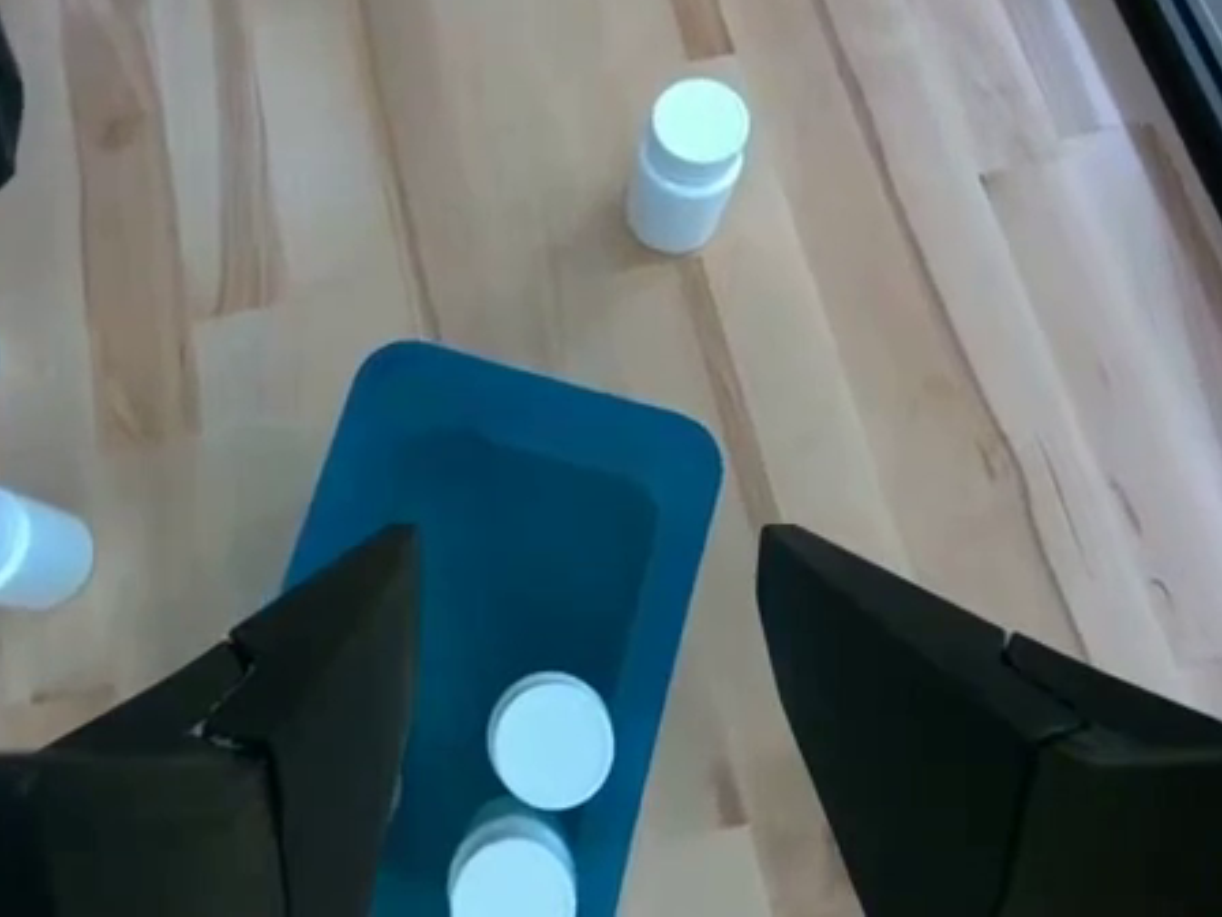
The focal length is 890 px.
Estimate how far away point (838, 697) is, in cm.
8.8
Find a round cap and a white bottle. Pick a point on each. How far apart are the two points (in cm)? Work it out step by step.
Round cap: pixel (549, 735), depth: about 25.9 cm
White bottle: pixel (702, 124), depth: about 32.3 cm
Gap across the image: about 20.8 cm
Depth gap = 32.3 - 25.9 = 6.4 cm
Total distance = sqrt(gap across the image^2 + depth gap^2) = sqrt(20.8^2 + 6.4^2) = 21.8 cm
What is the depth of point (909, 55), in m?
0.412
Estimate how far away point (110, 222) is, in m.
0.390
